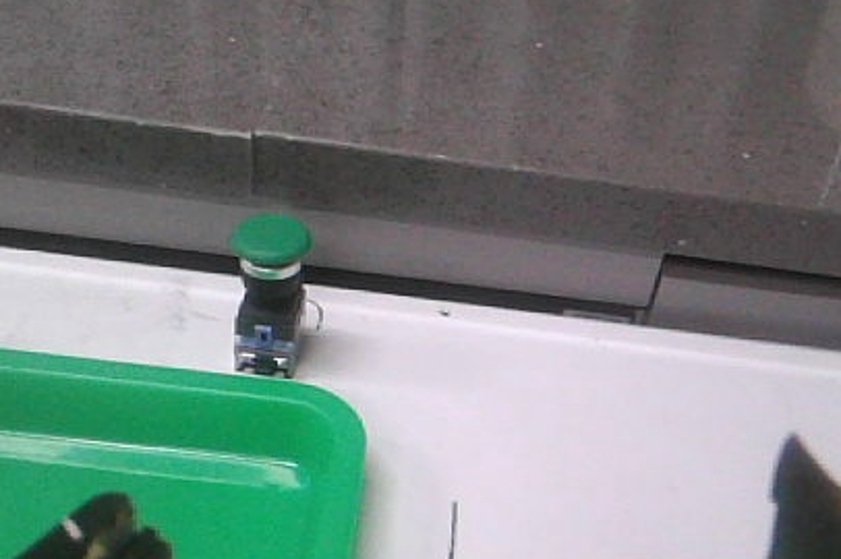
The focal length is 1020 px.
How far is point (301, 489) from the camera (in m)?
0.456
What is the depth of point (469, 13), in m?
0.687
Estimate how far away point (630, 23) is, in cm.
70.7
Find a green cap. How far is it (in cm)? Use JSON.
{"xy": [270, 241], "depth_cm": 48.2}
